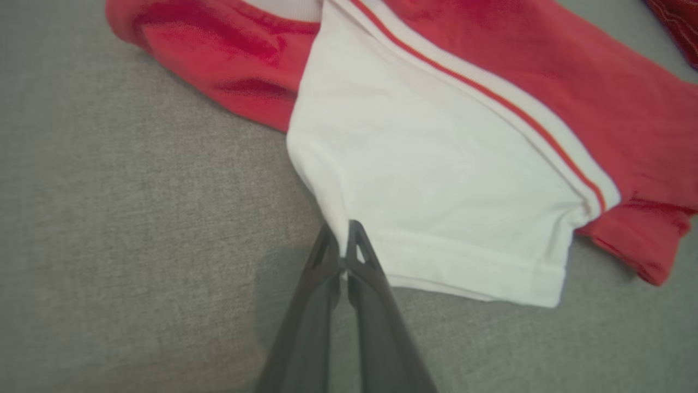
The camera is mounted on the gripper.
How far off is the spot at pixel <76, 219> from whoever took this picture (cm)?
9.7

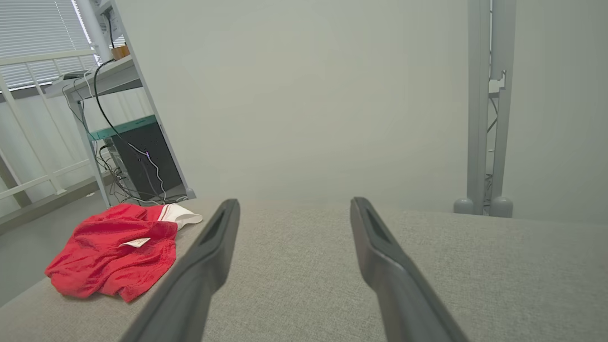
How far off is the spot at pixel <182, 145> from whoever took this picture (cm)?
101.1

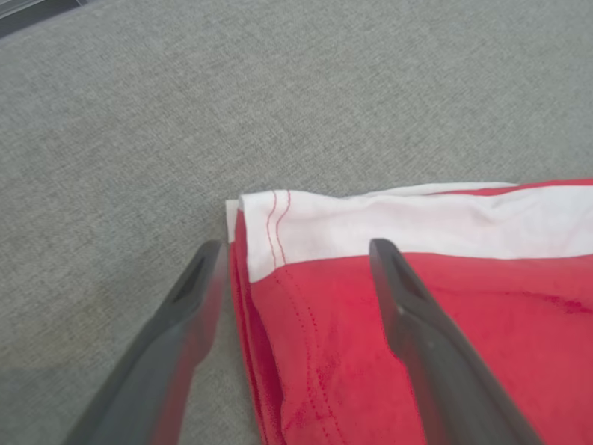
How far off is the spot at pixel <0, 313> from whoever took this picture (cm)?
11.0

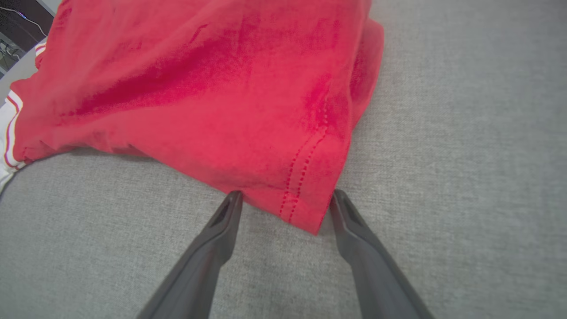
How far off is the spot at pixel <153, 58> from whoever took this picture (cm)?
14.2

